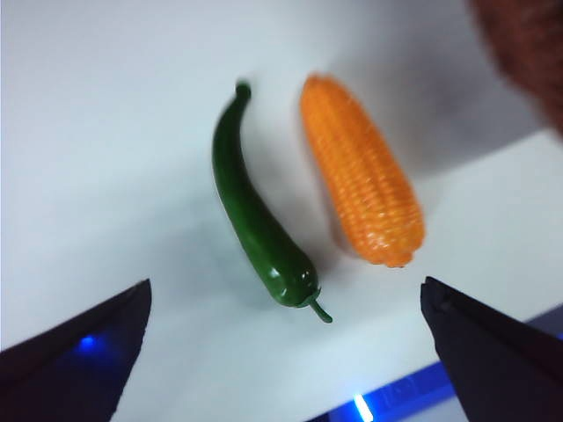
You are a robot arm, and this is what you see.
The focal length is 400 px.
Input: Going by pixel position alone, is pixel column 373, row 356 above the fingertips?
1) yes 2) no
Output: 2
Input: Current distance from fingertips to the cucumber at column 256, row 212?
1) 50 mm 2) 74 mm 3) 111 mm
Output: 3
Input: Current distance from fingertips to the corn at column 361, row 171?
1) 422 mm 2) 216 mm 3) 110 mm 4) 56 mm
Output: 3
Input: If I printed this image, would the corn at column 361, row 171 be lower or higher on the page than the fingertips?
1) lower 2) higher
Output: 2
